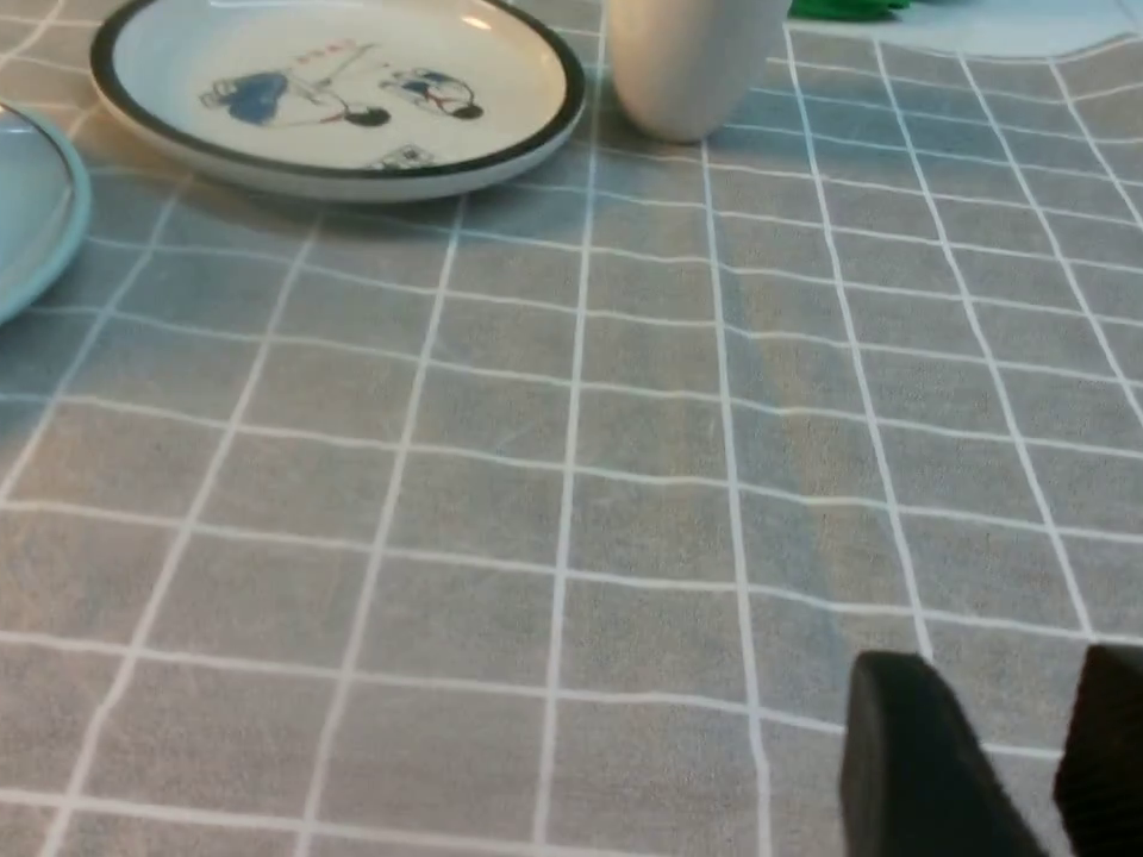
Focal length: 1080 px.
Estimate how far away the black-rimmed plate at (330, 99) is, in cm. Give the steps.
Real size ≈ 17.6 cm
Edge pixels: (105, 101), (584, 101)
Size in pixels = 584 − 105 = 479 px
Distance from the camera = focal length × real size ÷ size in pixels = 1080 × 17.6 ÷ 479 = 39.7 cm
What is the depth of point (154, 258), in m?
0.354
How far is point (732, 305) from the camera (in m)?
0.387
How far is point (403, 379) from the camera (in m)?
0.331
